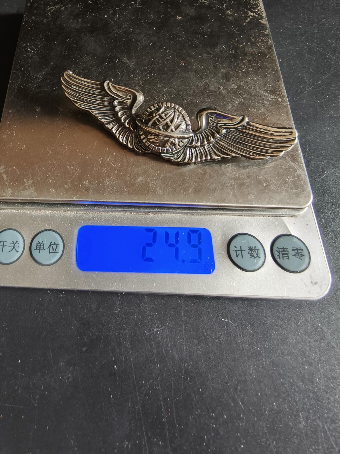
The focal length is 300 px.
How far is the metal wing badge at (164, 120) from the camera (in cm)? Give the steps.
Endpoints: (62, 87), (293, 146)
Physical span: about 7.6 cm
Span in the image = sqrt((293 - 62)^2 + (146 - 87)^2) = 238 px
Depth = focal length * physical span / span in the image = 300 * 7.6 / 238 = 9.6 cm
